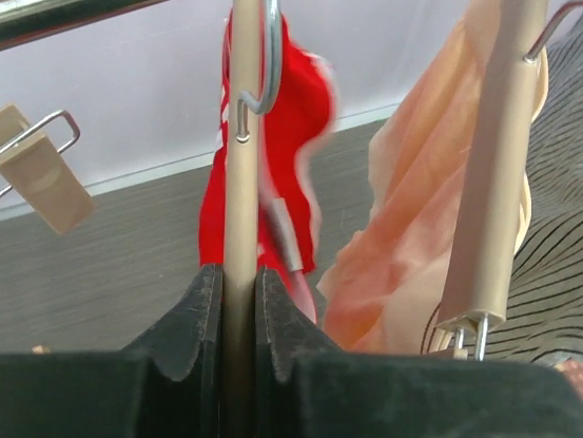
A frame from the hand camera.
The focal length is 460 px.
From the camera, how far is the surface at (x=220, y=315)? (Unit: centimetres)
9.8 centimetres.
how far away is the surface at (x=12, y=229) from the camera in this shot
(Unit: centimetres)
63.8 centimetres.
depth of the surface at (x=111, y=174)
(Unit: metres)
0.683 metres.
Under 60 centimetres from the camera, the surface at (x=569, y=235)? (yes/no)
Yes.
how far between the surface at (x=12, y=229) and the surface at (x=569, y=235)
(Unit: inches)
26.9 inches.
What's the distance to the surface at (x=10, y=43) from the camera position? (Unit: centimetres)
7.5 centimetres.
